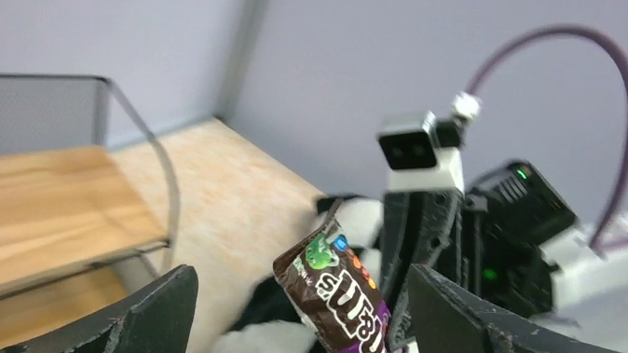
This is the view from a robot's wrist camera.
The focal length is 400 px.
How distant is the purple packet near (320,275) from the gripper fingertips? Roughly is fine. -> 0.06 m
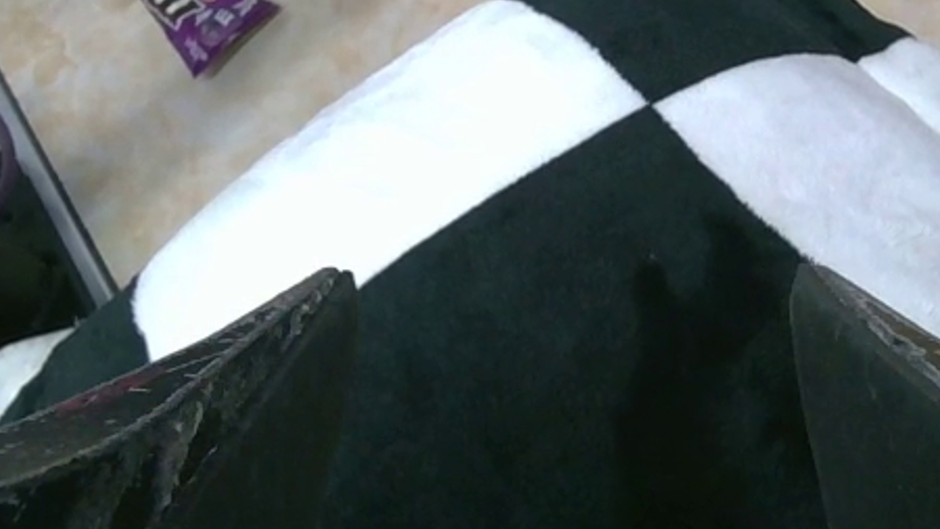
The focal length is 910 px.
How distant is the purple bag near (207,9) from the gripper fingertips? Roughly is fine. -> 0.44 m
